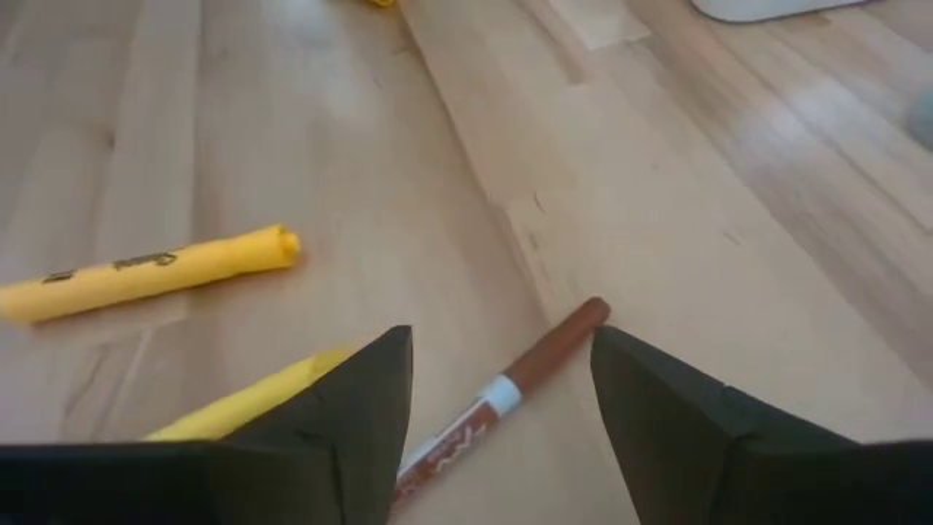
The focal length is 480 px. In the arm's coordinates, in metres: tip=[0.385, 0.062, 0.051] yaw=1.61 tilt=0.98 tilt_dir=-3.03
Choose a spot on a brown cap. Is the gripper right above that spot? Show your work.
Brown cap: pixel (557, 346)
Spot straight below the gripper: (513, 428)
Gap right in the image ≈ 0.017 m
Gap up in the image ≈ 0.028 m
Image right, in the arm's axes = (cos(yaw), sin(yaw)) = (cos(1.61), sin(1.61)) = (-0.039, 0.999)
Image up, in the arm's axes = (-sin(yaw), cos(yaw)) = (-0.999, -0.039)
Move = gap right × image right + gap up × image up = 0.017 × (-0.039, 0.999) + 0.028 × (-0.999, -0.039) = (-0.029, 0.016) m
Goal = tip + move = (0.385, 0.062) + (-0.029, 0.016) = (0.356, 0.078) m
Distance to move = √((-0.029)² + 0.016²) = 0.033 m
Lined up (within 0.02 m)? 0.033 ≥ 0.02, so no
